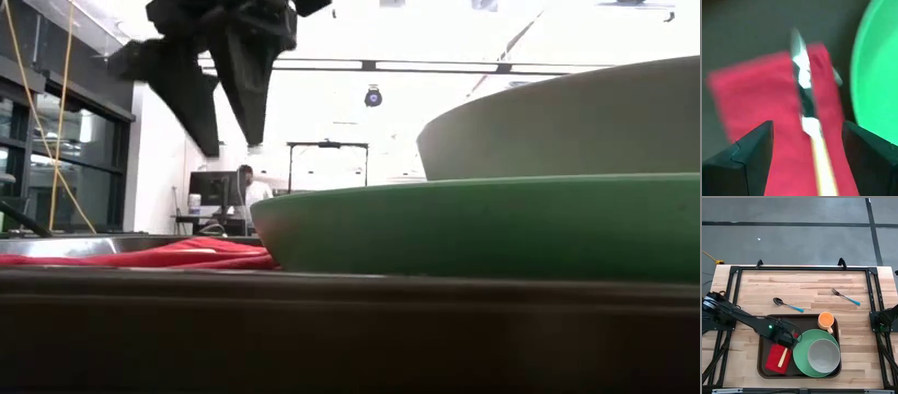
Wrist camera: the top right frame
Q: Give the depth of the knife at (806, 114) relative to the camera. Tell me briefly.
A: Approximately 18 cm.
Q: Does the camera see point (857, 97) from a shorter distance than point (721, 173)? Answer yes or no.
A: No
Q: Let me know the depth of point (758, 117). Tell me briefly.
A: Its depth is about 18 cm.
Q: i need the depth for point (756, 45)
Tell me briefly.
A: It's 18 cm away.
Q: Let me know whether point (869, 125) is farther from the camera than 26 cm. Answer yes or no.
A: No
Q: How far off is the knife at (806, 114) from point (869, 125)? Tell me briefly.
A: ~7 cm
